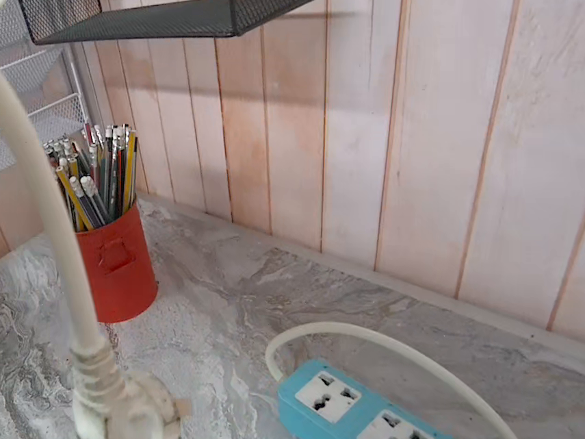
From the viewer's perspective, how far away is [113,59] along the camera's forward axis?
68.6 cm

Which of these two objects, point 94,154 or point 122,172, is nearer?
point 94,154

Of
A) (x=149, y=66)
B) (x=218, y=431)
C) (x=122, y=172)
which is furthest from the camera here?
(x=149, y=66)

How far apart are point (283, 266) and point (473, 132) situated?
0.21 metres

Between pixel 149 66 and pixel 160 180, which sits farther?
pixel 160 180

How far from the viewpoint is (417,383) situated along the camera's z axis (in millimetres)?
418

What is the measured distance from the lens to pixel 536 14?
16.47 inches

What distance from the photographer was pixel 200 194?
2.270ft

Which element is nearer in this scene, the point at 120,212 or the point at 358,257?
the point at 120,212

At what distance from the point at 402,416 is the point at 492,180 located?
0.706ft

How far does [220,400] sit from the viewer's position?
0.40m

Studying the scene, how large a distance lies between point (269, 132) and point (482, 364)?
1.007 feet

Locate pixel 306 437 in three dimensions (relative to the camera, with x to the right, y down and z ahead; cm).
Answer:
(1.0, 15.5, 36.4)

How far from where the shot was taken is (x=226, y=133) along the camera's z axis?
2.034 ft

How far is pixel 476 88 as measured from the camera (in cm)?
45.6

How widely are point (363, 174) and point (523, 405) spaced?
0.774 ft

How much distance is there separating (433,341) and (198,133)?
373 mm

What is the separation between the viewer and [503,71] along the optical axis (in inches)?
17.42

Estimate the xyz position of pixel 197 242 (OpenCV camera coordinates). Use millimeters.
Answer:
(-124, 26, 606)

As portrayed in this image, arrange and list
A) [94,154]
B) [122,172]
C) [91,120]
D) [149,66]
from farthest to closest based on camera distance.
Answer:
1. [91,120]
2. [149,66]
3. [122,172]
4. [94,154]

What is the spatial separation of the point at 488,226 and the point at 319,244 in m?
0.17

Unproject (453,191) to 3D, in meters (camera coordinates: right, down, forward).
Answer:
(0.133, -0.021, 0.500)

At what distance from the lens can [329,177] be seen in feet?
1.84
